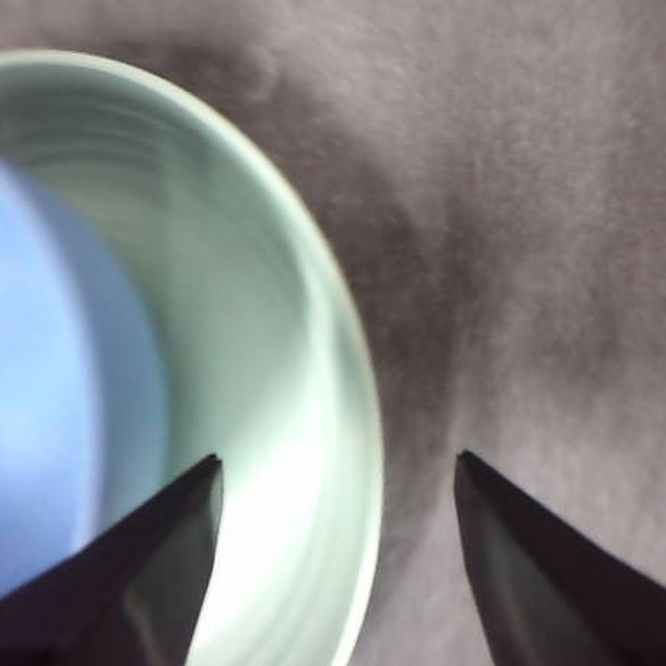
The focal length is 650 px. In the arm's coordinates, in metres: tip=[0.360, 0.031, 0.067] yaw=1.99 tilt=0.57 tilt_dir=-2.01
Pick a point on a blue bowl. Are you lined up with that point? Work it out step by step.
Blue bowl: pixel (19, 415)
Spot straight below the gripper: (373, 460)
Offset right in the picture ≈ -0.119 m
Offset up in the picture ≈ 0.003 m
Picture right, in the arm's axes = (cos(yaw), sin(yaw)) = (cos(1.99), sin(1.99)) = (-0.407, 0.913)
Picture up, in the arm's axes = (-sin(yaw), cos(yaw)) = (-0.913, -0.407)
Move = offset right × picture right + offset up × picture up = -0.119 × (-0.407, 0.913) + 0.003 × (-0.913, -0.407) = (0.046, -0.110) m
New position = tip + move = (0.360, 0.031) + (0.046, -0.110) = (0.406, -0.079) m
Length of the move = √(0.046² + (-0.110)²) = 0.119 m
Lined up (within 0.02 m)? 0.119 ≥ 0.02, so no
